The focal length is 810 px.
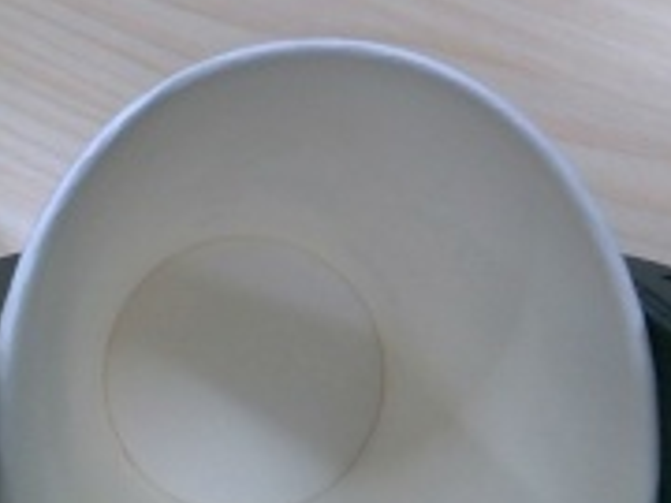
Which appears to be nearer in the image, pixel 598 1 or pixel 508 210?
pixel 508 210

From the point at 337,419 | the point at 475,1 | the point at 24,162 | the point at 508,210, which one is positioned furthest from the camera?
the point at 475,1

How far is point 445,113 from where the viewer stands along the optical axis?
88mm

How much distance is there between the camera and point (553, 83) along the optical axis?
0.209 meters

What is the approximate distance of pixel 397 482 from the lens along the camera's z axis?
127mm

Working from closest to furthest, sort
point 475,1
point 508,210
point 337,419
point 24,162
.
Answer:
point 508,210 → point 337,419 → point 24,162 → point 475,1

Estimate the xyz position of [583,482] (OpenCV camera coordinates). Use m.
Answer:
(0.026, 0.024, 0.089)

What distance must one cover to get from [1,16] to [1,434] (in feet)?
0.549

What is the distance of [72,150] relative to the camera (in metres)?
0.192

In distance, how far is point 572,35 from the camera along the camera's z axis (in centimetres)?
21.6

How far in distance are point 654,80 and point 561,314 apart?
14.1 centimetres

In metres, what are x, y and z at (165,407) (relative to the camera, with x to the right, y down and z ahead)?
(-0.031, 0.028, 0.144)

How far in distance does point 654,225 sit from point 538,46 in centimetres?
5.4

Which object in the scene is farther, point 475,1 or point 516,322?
point 475,1

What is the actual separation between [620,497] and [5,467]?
6.0 cm

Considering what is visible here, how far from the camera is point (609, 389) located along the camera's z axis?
8.7 cm

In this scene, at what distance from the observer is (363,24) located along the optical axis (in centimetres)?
21.3

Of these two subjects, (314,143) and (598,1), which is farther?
(598,1)

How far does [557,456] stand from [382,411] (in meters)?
0.054

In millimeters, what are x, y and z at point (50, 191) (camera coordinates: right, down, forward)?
(-68, -14, 188)

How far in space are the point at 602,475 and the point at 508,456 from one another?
0.015 m

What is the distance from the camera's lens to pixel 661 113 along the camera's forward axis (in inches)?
8.20

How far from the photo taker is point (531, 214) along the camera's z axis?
0.090 metres
